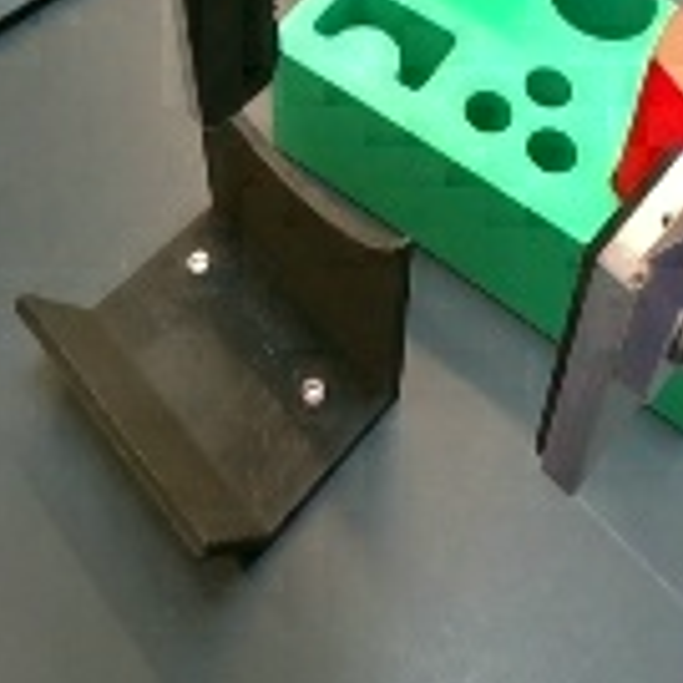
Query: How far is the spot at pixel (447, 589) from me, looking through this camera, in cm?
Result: Approximately 30.2cm
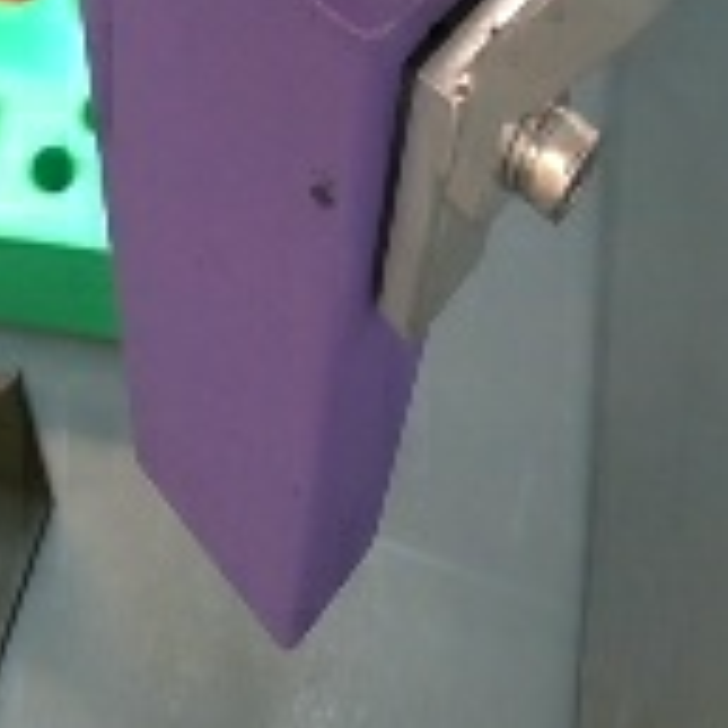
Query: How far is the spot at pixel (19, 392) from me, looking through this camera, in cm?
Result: Approximately 28.8cm
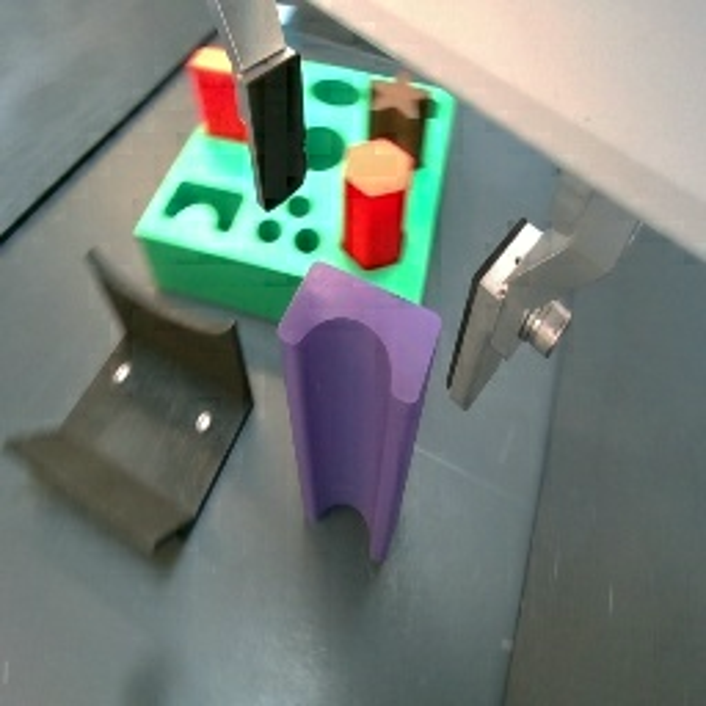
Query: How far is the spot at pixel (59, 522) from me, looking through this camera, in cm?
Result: Approximately 28.6cm
